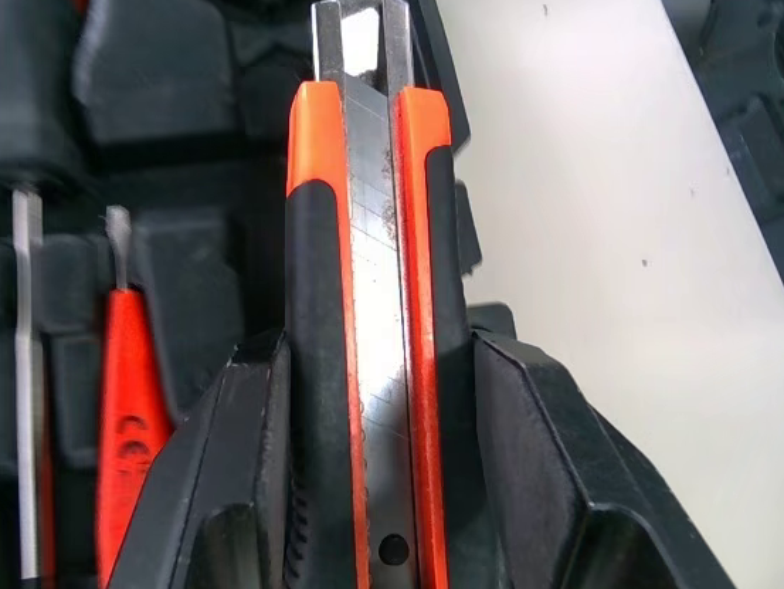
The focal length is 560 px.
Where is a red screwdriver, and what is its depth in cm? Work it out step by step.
Position in the image: (135, 429)
Edges: (103, 399), (162, 401)
Size in the image = sqrt((162 - 103)**2 + (401 - 399)**2) = 59 px
Real size ~ 1.2 cm
Depth = focal length * real size / size in the image = 560 * 1.2 / 59 = 11.4 cm
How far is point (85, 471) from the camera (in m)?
0.112
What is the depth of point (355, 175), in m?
0.098
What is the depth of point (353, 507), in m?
0.080
